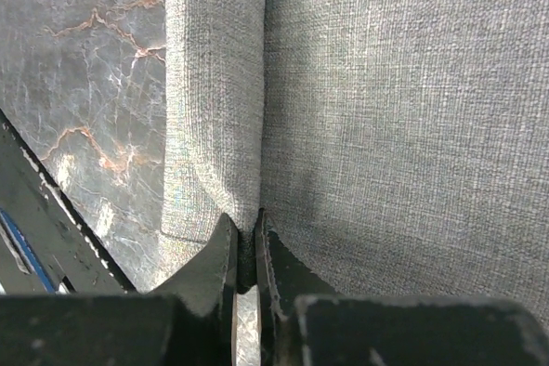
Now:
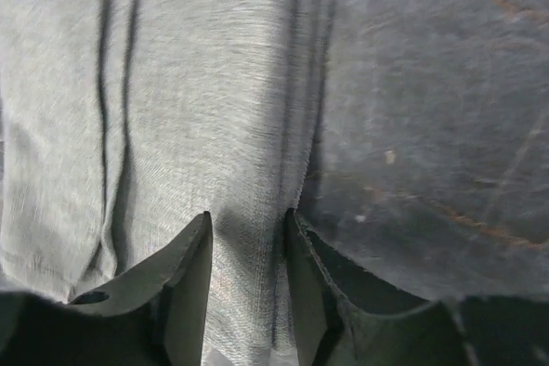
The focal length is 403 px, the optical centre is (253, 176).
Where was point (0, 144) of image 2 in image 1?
[163, 51]
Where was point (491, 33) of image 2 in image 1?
out of view
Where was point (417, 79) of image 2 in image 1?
out of view
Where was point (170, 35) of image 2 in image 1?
out of view
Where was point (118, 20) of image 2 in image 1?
out of view
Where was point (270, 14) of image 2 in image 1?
out of view
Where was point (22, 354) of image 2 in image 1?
on the gripper
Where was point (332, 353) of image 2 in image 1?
on the gripper
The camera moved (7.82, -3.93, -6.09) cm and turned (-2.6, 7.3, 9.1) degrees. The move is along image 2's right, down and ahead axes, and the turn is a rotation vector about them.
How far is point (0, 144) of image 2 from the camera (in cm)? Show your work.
In image 1: (163, 51)
Lens distortion: small
With the camera's turn undone = (163, 51) rotated by (2.6, -7.3, -9.1) degrees = (84, 46)
Shift in y = 46 - 144 = -98 px
Pixels from centre = 46 - 176 = -130 px
Depth = (focal length × move down - pixels from centre × move ahead) / shift = (403 × (-3.93) - (-130) × (-6.09)) / (-98) = (-1583.79 - 791.7) / (-98) = -2375.49 / (-98) = 24.2 cm
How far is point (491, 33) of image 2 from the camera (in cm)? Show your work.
In image 1: out of view, so can't triangulate
Depth by eye ≈ 11.2 cm
